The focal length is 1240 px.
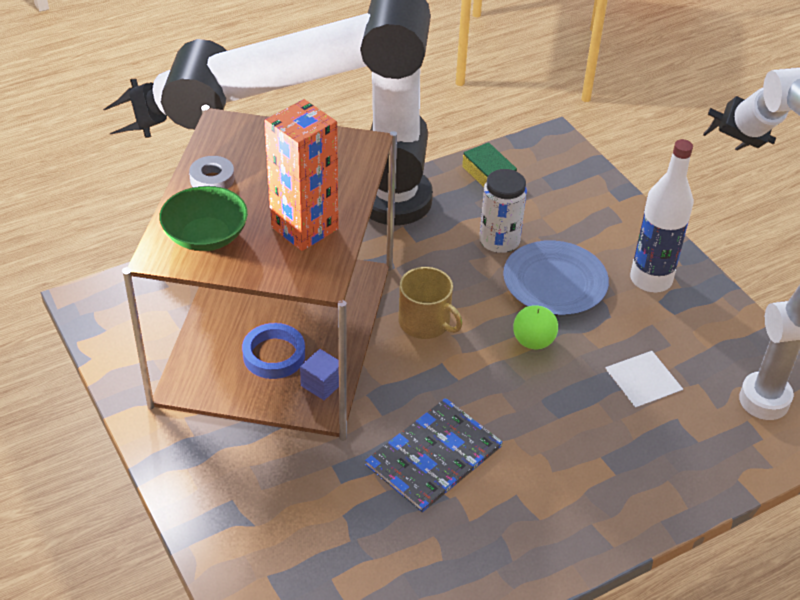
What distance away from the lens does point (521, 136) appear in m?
2.494

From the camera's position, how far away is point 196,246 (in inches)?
68.94

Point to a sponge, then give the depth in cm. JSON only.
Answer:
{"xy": [484, 162], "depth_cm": 237.5}

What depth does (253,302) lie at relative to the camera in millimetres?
2134

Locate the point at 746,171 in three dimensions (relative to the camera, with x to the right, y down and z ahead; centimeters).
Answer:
(97.5, -36.2, 348.8)

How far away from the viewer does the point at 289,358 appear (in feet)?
6.611

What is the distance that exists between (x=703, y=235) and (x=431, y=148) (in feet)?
2.608

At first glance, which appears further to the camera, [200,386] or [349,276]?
[200,386]

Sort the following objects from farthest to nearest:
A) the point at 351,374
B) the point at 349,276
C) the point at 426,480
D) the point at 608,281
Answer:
the point at 608,281 → the point at 351,374 → the point at 426,480 → the point at 349,276

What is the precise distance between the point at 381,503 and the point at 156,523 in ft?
1.096

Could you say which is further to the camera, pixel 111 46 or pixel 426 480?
pixel 111 46

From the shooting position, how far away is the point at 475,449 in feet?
6.317

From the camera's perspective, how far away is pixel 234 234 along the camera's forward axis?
1763mm

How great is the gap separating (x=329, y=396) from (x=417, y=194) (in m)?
0.494

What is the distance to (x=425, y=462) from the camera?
1.905 m

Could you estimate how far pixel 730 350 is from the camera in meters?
2.102

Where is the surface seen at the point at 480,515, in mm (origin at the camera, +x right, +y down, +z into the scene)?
(120, 322, 1854)

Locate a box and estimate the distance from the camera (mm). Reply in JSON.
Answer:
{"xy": [302, 173], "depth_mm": 1702}

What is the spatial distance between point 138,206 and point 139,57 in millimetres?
690
